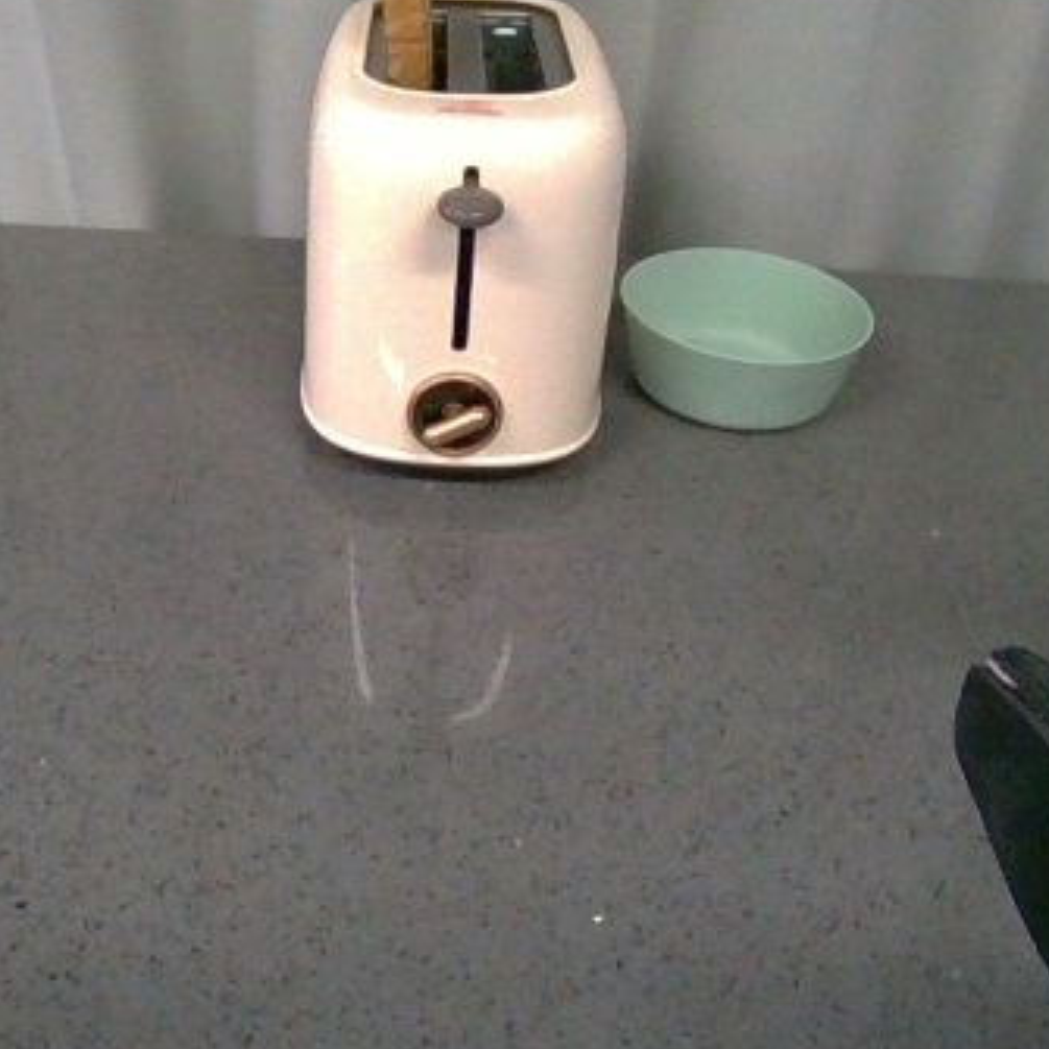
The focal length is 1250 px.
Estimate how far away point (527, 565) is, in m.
0.507
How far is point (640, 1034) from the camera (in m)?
0.333
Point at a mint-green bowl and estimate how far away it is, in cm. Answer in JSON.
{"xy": [734, 311], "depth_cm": 66.7}
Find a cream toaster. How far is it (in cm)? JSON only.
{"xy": [461, 201], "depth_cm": 45.7}
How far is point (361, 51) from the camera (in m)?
0.543
